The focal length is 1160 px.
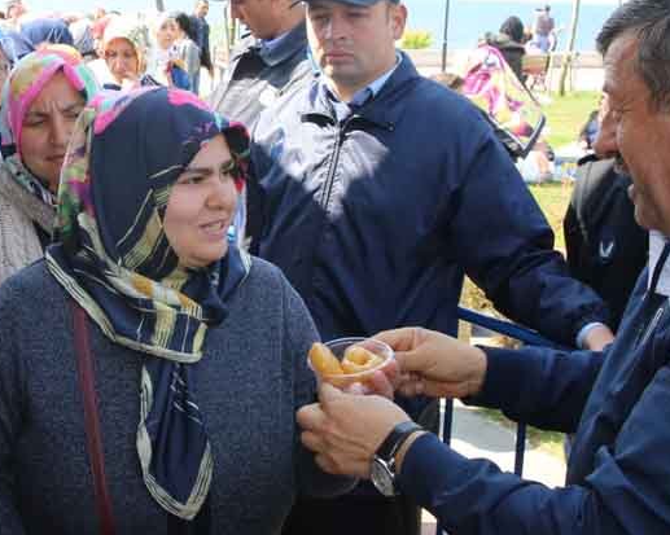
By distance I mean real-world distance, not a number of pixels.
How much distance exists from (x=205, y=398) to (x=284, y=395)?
185 millimetres

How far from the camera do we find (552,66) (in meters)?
28.5

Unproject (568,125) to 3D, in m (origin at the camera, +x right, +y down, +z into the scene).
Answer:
(4.01, -2.45, 19.83)

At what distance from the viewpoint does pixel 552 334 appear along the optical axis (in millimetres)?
3070

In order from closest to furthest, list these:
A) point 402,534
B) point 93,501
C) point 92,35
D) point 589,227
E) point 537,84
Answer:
point 93,501 → point 402,534 → point 589,227 → point 92,35 → point 537,84

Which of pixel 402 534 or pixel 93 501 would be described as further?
pixel 402 534

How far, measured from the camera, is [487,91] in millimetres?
9636

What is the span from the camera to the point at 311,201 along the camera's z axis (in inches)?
133

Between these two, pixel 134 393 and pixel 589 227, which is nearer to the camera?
pixel 134 393

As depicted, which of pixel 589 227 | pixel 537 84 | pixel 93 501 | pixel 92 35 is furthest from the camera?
pixel 537 84

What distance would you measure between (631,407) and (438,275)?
165 cm

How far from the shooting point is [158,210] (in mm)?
2300

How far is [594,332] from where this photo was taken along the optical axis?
2.92 m

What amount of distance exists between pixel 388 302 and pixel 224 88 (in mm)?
2193

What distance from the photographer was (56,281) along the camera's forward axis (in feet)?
7.49

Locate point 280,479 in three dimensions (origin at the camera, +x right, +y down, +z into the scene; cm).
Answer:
(-11, 43, 234)

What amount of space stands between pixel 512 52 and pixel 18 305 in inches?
447

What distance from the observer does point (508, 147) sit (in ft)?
18.7

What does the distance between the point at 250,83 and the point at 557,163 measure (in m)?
10.2

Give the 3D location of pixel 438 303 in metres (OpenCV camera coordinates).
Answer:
(0.30, 0.11, 3.37)

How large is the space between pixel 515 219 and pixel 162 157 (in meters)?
1.26

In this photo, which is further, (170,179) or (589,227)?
(589,227)

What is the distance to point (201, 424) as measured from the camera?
7.34 ft
